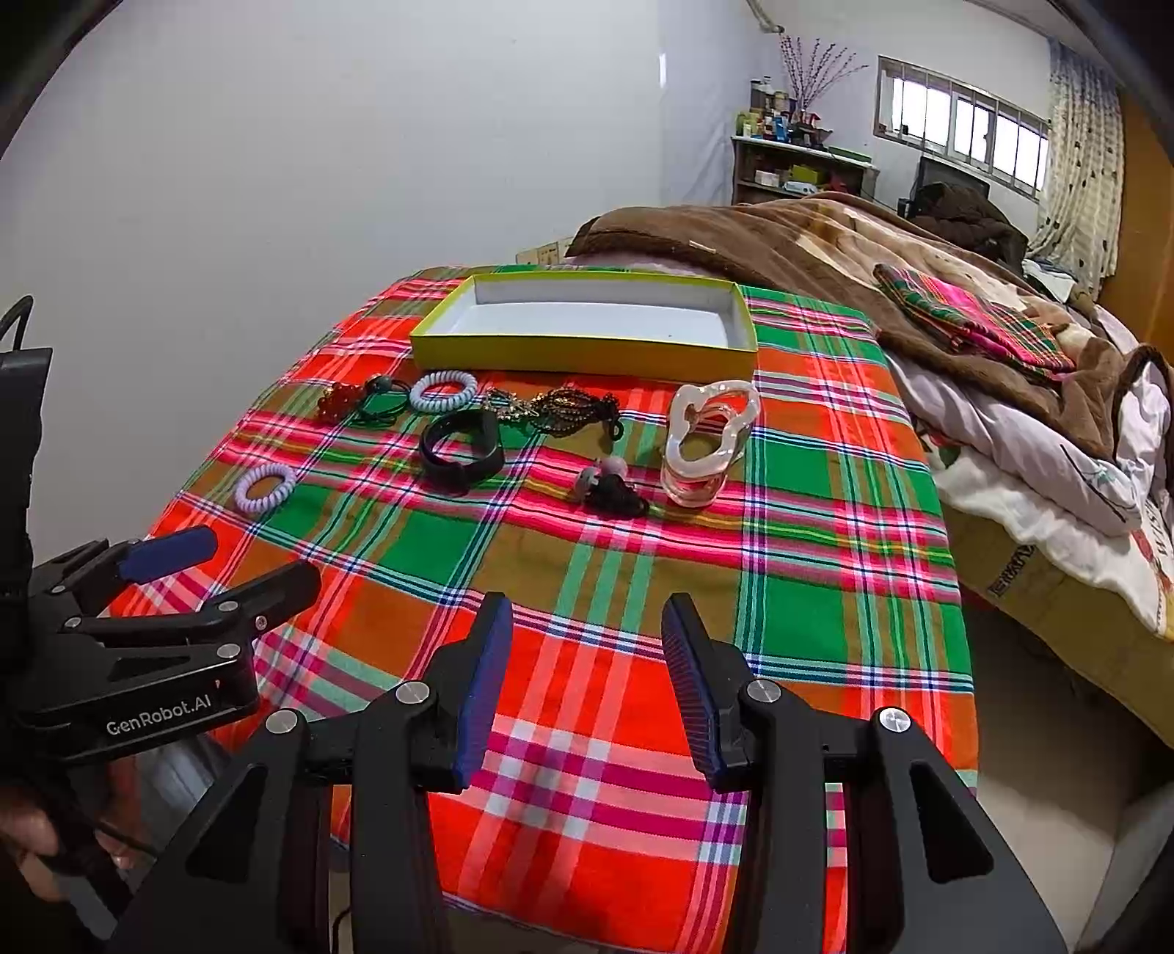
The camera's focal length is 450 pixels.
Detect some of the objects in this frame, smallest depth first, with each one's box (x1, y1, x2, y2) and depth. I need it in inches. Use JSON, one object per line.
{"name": "red plaid cloth", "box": [115, 269, 977, 954], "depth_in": 8.5}
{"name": "pink plastic hair claw", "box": [661, 380, 761, 508], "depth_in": 9.3}
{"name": "black hair tie", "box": [585, 473, 649, 519], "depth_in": 9.5}
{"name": "lavender spiral hair tie", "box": [234, 463, 296, 516], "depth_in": 9.6}
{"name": "black wristband", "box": [419, 409, 505, 492], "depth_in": 11.7}
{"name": "brown beaded hair tie", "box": [482, 387, 624, 441], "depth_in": 11.8}
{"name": "lavender spiral hair tie", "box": [409, 371, 478, 415], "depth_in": 12.5}
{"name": "black hair tie", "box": [353, 375, 410, 428], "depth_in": 13.6}
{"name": "yellow white box", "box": [411, 270, 757, 383], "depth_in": 15.5}
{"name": "brown blanket", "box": [569, 193, 1124, 459], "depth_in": 26.6}
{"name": "dark wooden cabinet", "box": [732, 136, 878, 204], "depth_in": 69.7}

